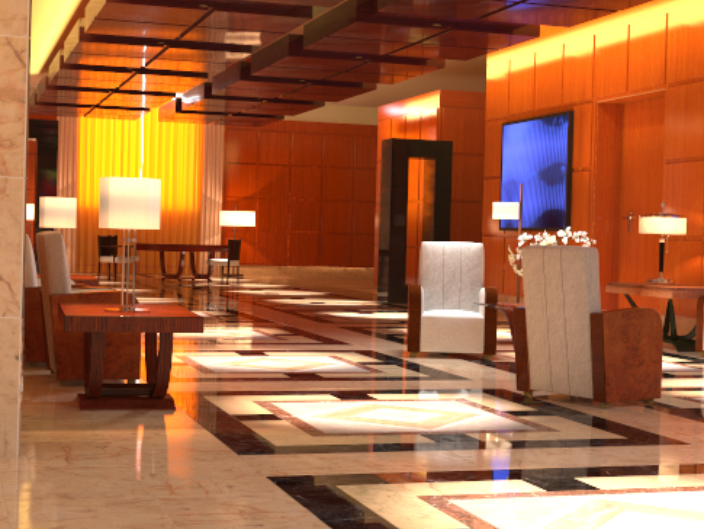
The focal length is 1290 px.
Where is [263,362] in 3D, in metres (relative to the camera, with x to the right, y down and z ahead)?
(-0.68, 0.75, 9.89)

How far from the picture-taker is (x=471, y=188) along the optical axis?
21899mm

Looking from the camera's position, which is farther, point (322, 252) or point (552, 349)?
point (322, 252)

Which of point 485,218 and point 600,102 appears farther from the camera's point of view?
point 485,218

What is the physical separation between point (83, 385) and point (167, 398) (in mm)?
1076

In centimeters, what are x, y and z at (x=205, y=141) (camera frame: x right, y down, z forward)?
(-343, -287, 3007)

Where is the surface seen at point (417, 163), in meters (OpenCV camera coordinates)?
(1.15, -1.78, 22.64)

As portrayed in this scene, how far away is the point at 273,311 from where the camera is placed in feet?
54.1

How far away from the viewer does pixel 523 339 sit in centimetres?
808

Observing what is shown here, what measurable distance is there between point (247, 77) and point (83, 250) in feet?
37.2

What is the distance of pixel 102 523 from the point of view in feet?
14.1

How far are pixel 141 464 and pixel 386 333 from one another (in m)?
7.94

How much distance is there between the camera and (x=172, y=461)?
217 inches

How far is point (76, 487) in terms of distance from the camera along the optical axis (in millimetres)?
4892

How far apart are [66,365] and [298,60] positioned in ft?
31.2

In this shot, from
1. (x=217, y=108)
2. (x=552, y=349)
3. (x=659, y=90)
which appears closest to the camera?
(x=552, y=349)

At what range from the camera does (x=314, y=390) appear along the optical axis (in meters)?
8.20

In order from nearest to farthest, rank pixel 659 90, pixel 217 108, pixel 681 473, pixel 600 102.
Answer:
pixel 681 473 → pixel 659 90 → pixel 600 102 → pixel 217 108

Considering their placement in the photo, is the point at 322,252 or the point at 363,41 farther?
the point at 322,252

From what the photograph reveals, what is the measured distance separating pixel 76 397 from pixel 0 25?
9.01 feet

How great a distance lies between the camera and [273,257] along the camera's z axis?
3080 cm

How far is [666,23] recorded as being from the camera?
13.6m

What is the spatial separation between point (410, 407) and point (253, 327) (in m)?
6.23
